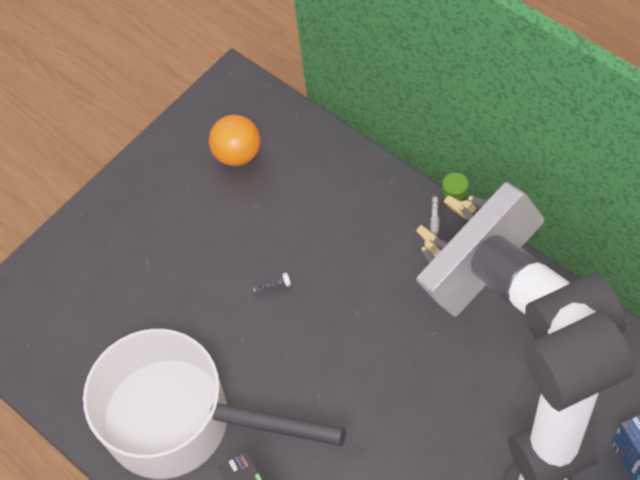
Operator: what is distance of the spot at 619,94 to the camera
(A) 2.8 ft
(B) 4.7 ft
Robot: B
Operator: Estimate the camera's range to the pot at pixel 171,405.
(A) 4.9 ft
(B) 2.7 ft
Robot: A
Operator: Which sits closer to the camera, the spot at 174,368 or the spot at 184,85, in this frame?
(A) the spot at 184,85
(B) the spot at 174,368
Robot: B
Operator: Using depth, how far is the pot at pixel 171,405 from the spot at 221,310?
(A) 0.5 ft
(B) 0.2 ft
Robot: A
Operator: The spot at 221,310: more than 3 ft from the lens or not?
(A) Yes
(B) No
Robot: A
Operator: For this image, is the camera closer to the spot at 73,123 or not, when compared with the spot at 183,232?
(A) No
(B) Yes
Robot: A
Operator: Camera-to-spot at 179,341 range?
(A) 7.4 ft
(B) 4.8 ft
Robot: B
